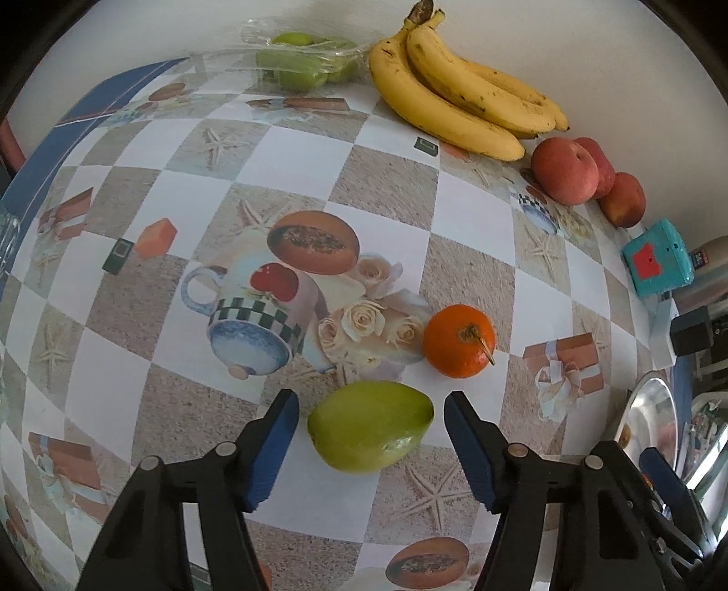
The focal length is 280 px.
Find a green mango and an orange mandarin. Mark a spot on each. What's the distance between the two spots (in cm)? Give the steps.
Green mango: at (371, 425), depth ≈ 10.1 cm
Orange mandarin: at (458, 342), depth ≈ 12.2 cm
Offset across the image ≈ 5.0 cm
Depth offset = 12.2 - 10.1 = 2.1 cm
Total distance = √(offset across the image² + depth offset²) = √(5.0² + 2.1²) = 5.4 cm
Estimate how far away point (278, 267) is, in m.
0.145
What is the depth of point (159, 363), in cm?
11.7
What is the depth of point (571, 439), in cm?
15.4
